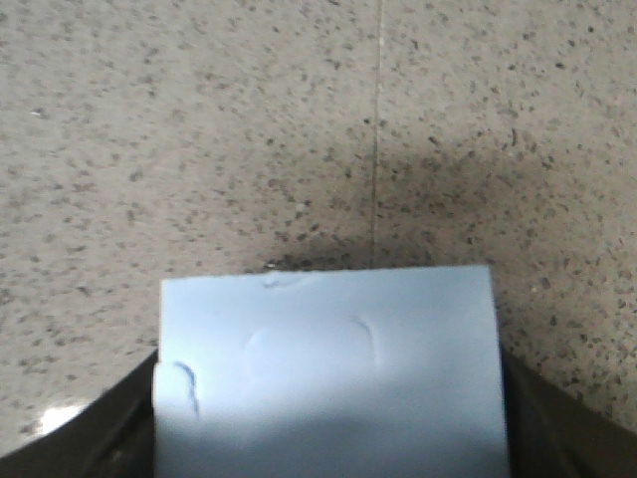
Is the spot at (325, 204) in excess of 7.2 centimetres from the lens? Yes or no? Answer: Yes
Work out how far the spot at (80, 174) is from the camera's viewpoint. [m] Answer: Approximately 0.155 metres
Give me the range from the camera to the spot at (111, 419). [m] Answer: Approximately 0.077 metres
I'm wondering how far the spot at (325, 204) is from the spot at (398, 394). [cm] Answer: Approximately 8.0 centimetres
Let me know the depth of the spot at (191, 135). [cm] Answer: Approximately 15.7 centimetres
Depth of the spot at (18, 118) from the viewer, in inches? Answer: Approximately 6.2 inches
